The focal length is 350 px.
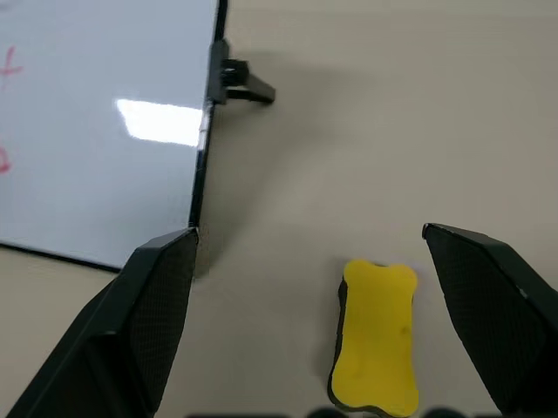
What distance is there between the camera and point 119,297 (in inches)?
2.50

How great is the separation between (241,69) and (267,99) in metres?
0.044

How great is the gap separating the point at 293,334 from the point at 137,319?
12.0 cm

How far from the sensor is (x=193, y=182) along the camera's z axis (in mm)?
182

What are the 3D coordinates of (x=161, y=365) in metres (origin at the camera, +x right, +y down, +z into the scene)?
(-0.024, 0.033, 0.073)

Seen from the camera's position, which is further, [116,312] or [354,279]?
[354,279]

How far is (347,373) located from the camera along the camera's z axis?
0.152 meters

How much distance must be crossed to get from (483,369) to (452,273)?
2.3cm

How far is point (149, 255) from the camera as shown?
0.074 metres

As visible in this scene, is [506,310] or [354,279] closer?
[506,310]

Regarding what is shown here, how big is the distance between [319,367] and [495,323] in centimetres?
11.1

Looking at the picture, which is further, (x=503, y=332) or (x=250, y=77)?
(x=250, y=77)

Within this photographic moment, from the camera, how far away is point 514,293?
65 millimetres

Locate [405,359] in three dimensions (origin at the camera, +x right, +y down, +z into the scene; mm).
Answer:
(58, 67, 152)

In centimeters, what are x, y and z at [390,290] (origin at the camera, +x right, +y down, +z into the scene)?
(5.6, 4.0, 16.6)

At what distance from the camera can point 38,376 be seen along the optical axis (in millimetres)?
55

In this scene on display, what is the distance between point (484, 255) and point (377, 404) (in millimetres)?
101

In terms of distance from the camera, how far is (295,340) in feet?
0.553

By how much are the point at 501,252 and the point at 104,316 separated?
8.1 cm

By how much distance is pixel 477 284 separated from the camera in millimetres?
77

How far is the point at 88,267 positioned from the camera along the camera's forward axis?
0.190 m
